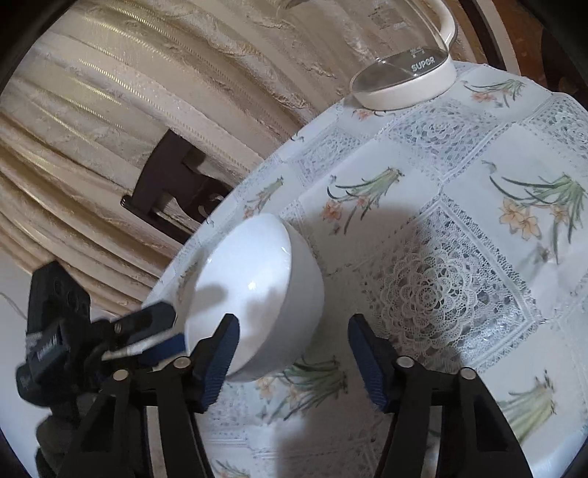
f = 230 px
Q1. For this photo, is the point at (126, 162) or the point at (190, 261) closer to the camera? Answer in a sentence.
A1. The point at (190, 261) is in front.

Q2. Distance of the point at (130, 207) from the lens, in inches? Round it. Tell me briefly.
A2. 23 in from the camera.

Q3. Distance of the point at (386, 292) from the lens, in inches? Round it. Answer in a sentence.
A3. It's about 5 in away.

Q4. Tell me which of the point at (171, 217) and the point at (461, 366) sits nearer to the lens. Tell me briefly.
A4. The point at (461, 366).

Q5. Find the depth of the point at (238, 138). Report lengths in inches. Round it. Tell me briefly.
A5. Close to 17 in.

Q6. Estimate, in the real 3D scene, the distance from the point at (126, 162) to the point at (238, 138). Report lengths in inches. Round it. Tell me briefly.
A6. Roughly 16 in.

